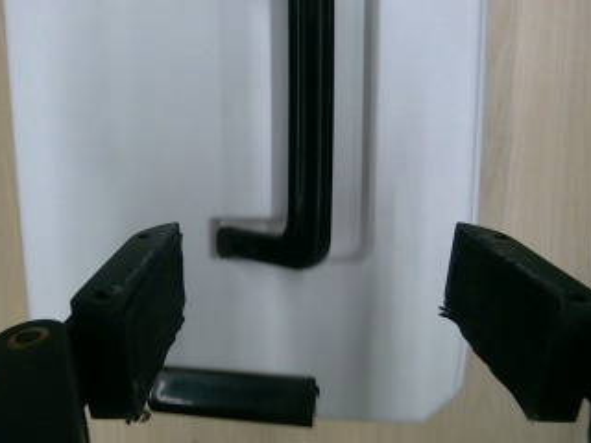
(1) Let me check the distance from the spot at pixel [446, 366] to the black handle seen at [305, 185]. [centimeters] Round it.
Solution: 8 cm
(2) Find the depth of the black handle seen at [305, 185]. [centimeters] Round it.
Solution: 14 cm
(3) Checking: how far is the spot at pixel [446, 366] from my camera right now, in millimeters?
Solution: 146 mm
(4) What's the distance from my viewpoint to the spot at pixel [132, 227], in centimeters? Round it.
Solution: 15 cm
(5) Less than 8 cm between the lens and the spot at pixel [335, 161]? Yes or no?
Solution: no
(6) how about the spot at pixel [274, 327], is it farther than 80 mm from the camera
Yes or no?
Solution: yes
